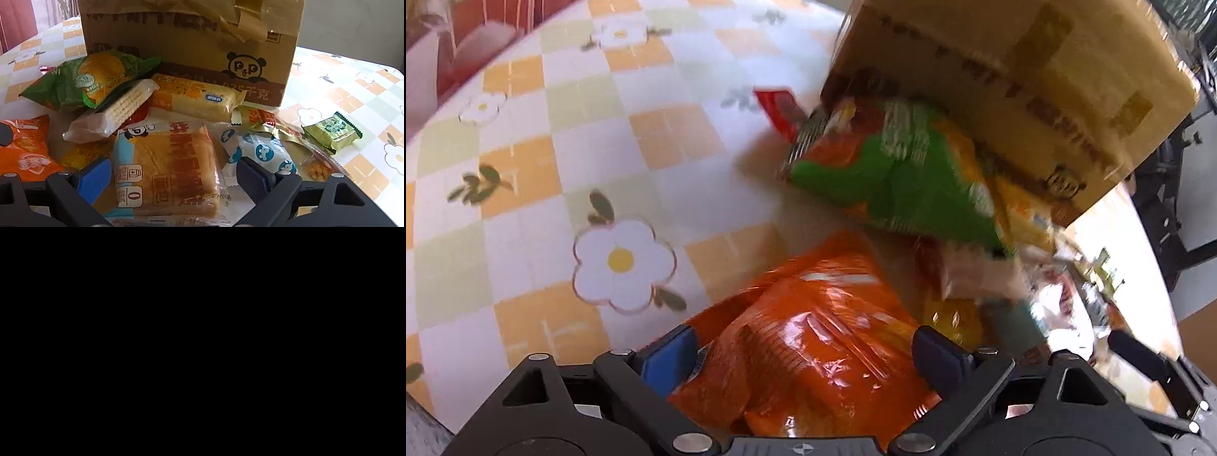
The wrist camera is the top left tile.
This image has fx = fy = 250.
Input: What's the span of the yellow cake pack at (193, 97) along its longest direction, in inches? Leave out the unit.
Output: 3.6
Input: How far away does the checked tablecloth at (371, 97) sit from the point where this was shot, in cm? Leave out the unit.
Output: 30.5
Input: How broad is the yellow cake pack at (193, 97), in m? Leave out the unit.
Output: 0.041
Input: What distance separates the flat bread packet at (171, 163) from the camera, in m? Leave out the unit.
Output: 0.174
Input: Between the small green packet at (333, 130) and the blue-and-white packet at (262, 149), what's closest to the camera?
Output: blue-and-white packet
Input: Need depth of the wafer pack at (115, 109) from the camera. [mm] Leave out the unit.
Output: 215
